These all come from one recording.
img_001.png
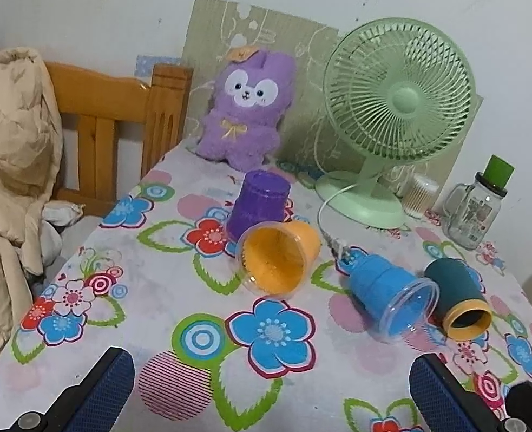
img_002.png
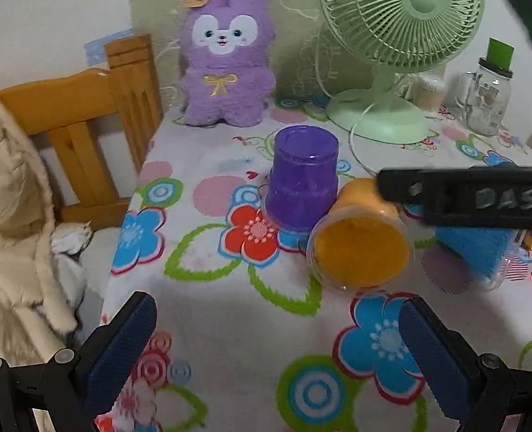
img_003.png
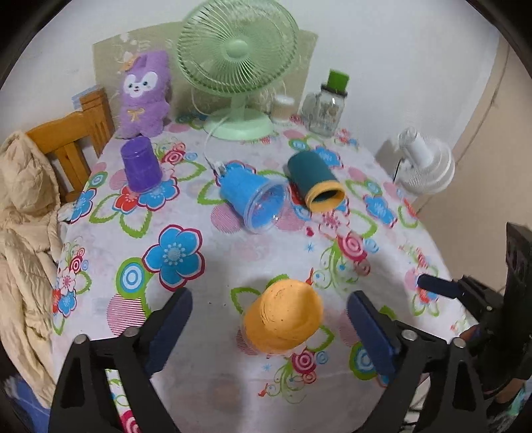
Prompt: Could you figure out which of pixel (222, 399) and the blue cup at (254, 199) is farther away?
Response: the blue cup at (254, 199)

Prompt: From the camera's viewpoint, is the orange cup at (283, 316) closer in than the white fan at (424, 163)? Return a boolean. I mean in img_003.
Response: true

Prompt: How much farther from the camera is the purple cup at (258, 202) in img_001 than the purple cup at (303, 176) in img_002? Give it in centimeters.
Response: 14.5 centimetres

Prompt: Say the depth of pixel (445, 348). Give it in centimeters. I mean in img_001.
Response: 32.3 centimetres

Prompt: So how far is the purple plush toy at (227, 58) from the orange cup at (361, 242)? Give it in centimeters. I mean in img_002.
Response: 29.8 centimetres

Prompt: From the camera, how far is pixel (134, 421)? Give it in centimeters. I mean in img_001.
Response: 18.6 centimetres

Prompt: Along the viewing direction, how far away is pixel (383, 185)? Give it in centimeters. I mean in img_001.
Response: 68.1 centimetres

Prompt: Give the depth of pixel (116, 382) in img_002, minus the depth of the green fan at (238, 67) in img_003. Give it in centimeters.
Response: -18.3 centimetres

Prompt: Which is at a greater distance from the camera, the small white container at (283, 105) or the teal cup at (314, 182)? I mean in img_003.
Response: the small white container

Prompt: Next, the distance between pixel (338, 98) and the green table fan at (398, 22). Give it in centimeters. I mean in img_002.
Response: 21.0 centimetres

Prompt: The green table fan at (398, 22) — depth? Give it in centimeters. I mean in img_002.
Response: 23.8 centimetres

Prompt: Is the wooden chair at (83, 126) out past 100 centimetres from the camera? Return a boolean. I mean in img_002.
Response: false

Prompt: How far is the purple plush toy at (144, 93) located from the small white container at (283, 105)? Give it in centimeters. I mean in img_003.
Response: 34.8 centimetres

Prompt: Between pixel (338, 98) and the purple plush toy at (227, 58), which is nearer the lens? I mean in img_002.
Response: the purple plush toy at (227, 58)

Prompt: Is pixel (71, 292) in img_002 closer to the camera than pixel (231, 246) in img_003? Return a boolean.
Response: false

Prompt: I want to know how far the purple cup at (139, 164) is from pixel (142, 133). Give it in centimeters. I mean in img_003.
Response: 21.7 centimetres

